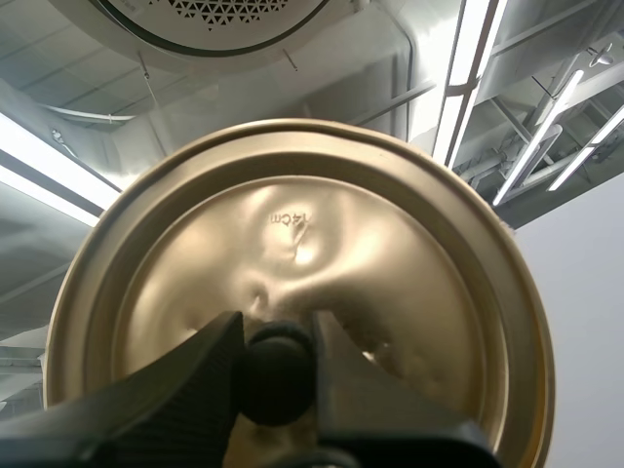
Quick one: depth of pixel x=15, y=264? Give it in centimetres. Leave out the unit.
201.2
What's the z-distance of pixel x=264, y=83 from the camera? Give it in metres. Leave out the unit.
1.778
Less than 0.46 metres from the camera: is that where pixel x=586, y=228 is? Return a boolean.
False
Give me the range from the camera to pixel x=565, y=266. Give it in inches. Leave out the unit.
30.3
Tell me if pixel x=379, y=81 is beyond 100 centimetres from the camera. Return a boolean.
True
